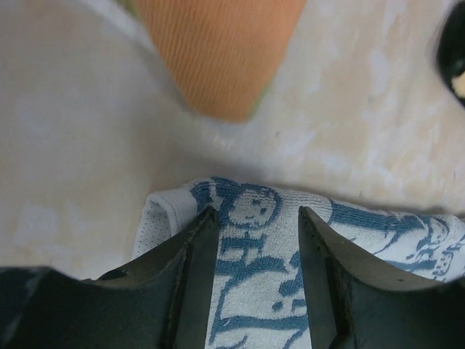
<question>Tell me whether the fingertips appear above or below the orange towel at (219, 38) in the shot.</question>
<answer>Below.</answer>
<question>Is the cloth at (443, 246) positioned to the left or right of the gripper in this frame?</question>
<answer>Right.</answer>
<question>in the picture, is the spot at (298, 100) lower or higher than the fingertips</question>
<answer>Higher.</answer>
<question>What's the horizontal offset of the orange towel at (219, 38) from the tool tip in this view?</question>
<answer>Left by 0.5 inches.</answer>
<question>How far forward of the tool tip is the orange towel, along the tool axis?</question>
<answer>Approx. 0.8 inches.</answer>
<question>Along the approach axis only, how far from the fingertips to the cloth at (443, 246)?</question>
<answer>Approx. 1.4 inches.</answer>
